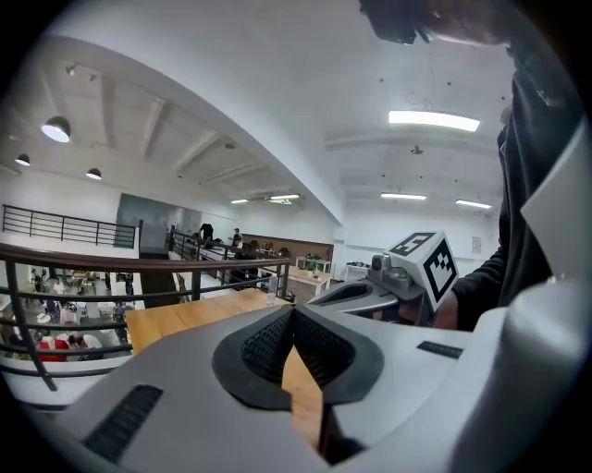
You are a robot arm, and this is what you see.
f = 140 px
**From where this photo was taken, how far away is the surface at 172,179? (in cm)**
396.9 cm

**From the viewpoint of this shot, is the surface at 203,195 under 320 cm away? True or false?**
false

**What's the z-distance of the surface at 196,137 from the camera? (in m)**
2.654 m

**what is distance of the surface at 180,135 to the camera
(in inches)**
98.4 in

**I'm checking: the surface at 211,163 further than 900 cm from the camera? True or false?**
false

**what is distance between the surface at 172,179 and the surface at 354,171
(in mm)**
6116 mm

